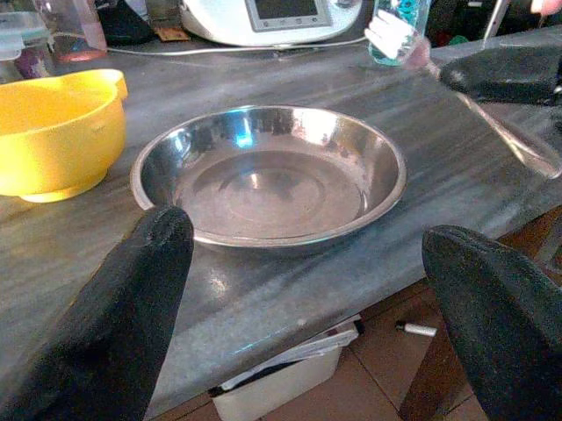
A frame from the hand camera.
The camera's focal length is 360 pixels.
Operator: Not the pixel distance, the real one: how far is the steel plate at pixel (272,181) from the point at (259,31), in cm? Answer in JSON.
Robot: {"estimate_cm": 33.2}
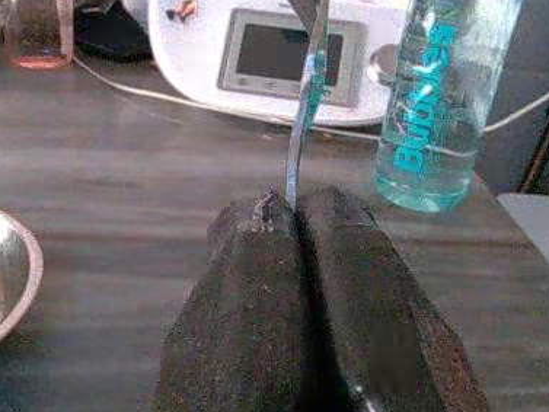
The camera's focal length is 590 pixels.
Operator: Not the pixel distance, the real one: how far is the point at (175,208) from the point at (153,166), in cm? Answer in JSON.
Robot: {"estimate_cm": 6.6}
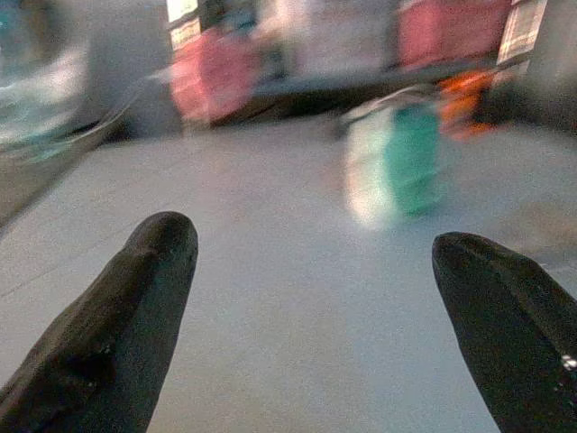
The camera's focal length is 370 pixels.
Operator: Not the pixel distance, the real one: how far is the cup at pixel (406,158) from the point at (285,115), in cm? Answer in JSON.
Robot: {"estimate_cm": 57.3}
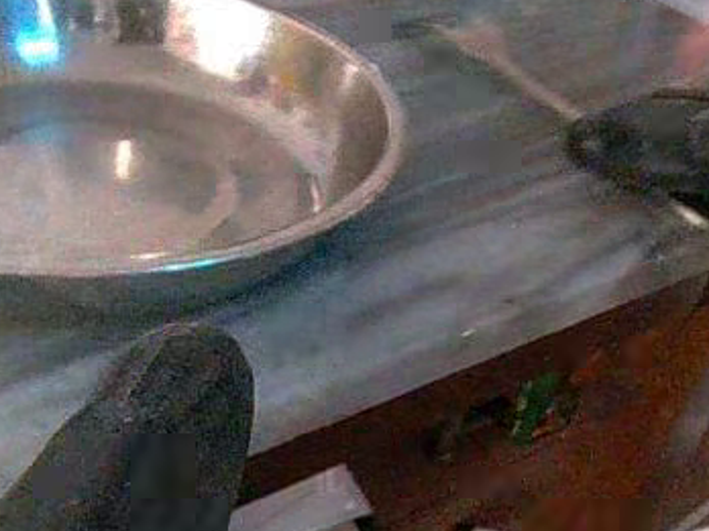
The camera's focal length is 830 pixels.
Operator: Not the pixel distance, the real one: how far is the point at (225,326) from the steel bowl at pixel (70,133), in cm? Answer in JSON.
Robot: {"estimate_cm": 9.4}
